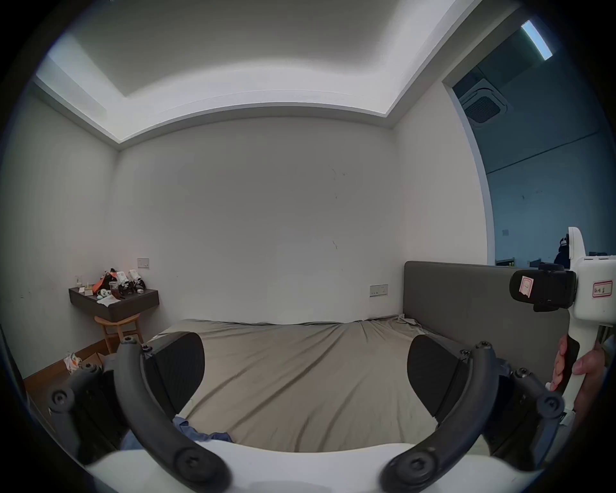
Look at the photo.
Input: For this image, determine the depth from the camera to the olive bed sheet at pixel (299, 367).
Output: 0.81 m
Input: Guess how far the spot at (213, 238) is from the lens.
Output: 1.35 m
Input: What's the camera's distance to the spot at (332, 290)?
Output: 1.44 m
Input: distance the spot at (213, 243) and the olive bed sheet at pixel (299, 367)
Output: 1.12 m
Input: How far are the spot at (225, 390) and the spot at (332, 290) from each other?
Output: 1.06 m
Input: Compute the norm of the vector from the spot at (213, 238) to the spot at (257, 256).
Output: 0.40 m
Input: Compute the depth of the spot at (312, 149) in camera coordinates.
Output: 1.45 m
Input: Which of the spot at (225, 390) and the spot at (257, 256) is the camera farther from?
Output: the spot at (257, 256)
